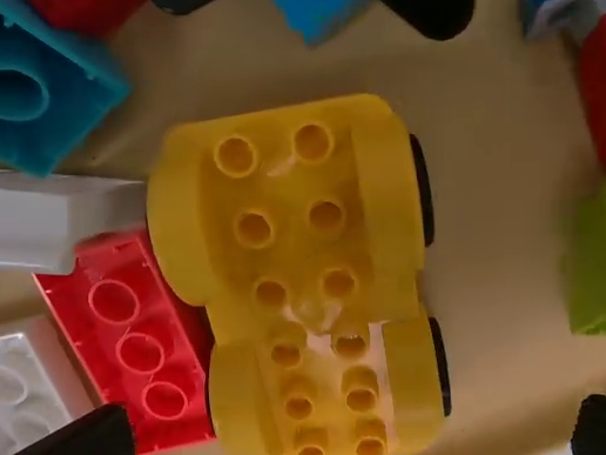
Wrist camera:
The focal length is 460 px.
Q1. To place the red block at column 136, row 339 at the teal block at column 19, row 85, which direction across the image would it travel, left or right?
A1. left

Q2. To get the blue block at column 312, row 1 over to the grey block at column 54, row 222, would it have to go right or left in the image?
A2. left

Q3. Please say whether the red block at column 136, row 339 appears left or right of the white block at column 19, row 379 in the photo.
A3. right

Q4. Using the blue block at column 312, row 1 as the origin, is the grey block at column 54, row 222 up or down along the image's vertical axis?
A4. down

